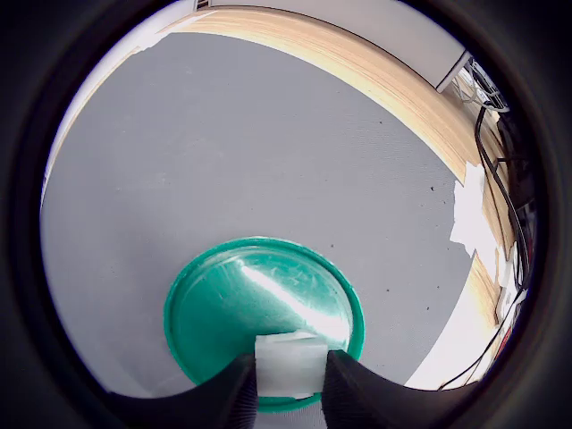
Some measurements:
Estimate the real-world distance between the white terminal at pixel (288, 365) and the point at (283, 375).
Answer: 0.5 cm
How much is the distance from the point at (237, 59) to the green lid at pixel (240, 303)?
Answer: 14.8 cm
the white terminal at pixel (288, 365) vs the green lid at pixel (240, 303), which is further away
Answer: the green lid
